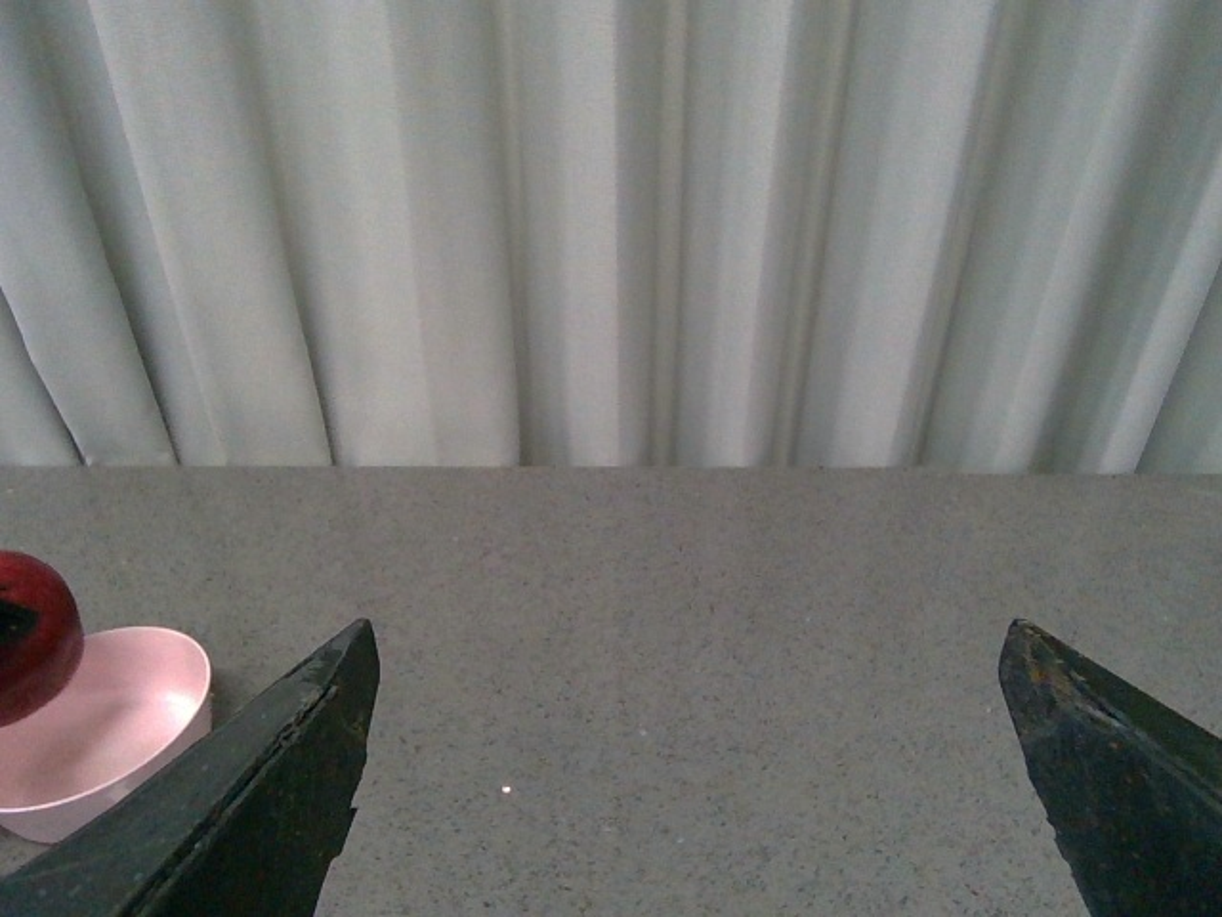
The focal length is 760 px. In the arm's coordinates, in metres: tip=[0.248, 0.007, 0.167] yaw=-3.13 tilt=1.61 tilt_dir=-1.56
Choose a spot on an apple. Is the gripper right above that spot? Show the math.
Apple: pixel (44, 660)
Going straight down, the gripper lands: below the picture
Error right in the picture ≈ -0.276 m
Error up in the picture ≈ 0.188 m
Picture right, in the arm's axes = (cos(yaw), sin(yaw)) = (cos(-3.13), sin(-3.13)) = (-1.000, -0.012)
Picture up, in the arm's axes = (-sin(yaw), cos(yaw)) = (0.012, -1.000)
Move = error right × picture right + error up × picture up = -0.276 × (-1.000, -0.012) + 0.188 × (0.012, -1.000) = (0.278, -0.185) m
Goal = tip + move = (0.248, 0.007) + (0.278, -0.185) = (0.526, -0.178) m
Distance to move = √(0.278² + (-0.185)²) = 0.334 m
Lined up (within 0.02 m)? 0.334 ≥ 0.02, so no
